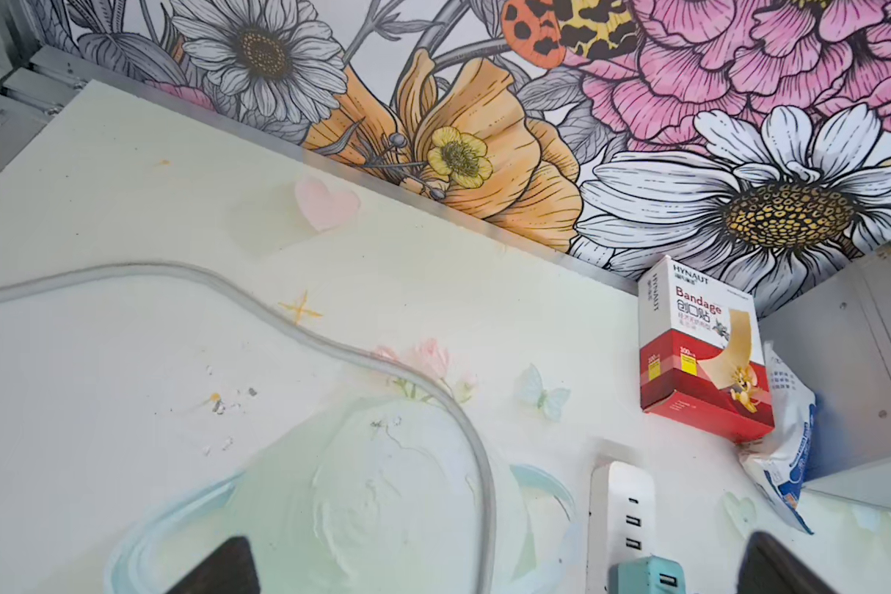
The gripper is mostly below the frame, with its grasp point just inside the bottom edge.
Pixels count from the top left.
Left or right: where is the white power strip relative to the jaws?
right
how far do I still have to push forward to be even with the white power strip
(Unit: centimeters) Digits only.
20.2
